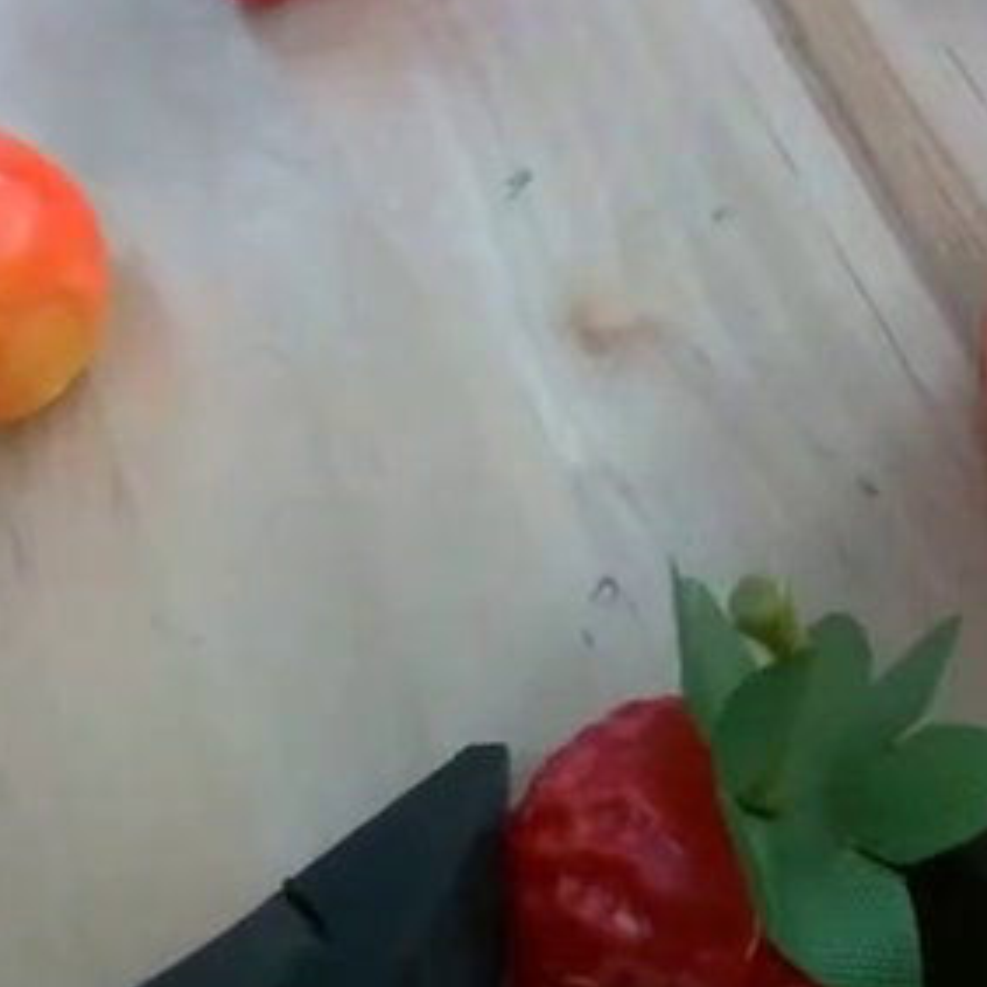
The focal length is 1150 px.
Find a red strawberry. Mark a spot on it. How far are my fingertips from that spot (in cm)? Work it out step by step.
Where the fingertips would meet: pixel (703, 803), depth ≈ 10.9 cm
Red strawberry: pixel (719, 824), depth ≈ 8.8 cm
Forward = object depth - fingertip depth = 8.8 - 10.9 = -2.1 cm
Right of the fingertips ≈ -0.1 cm
Down from the fingertips ≈ -0.2 cm
Distance = sqrt(forward^2 + right^2 + down^2) = sqrt((-2.1)^2 + (-0.1)^2 + (-0.2)^2) = 2.1 cm
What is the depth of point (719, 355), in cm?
12.2
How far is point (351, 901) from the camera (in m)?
0.073
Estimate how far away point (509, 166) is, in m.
0.130
